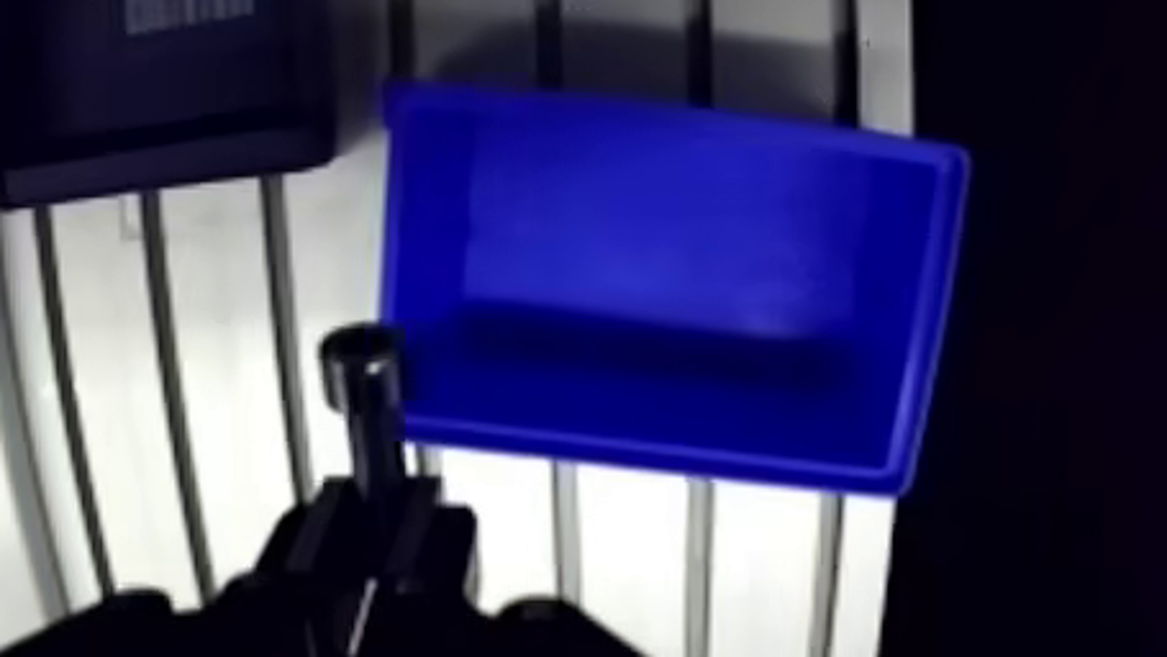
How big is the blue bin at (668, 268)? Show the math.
Real size ~ 16.9 cm
Edge pixels: (385, 254), (943, 321)
Apparent size = sqrt((943 - 385)**2 + (321 - 254)**2) = 562 px
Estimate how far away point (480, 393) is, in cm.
30.6
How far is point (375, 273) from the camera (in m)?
0.34
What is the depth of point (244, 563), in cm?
38.0
